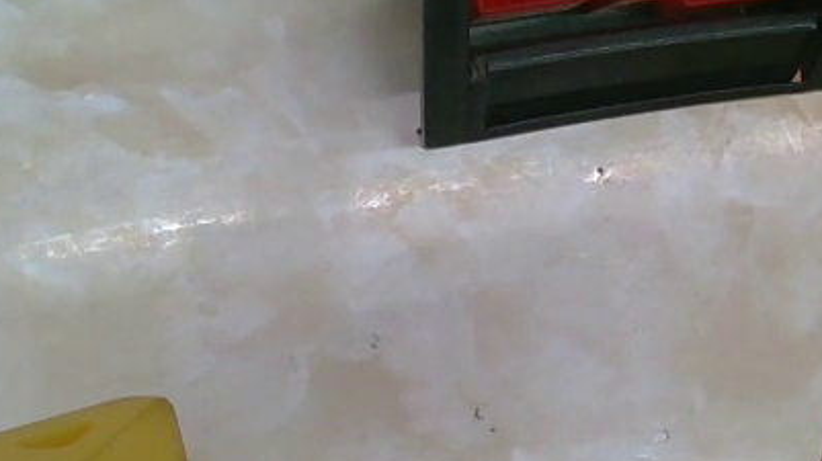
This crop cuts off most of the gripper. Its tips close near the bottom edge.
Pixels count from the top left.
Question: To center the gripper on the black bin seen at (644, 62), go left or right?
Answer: Pretty sure it's right.

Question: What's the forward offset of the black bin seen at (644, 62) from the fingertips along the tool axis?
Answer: The black bin seen at (644, 62) is 5 in ahead.

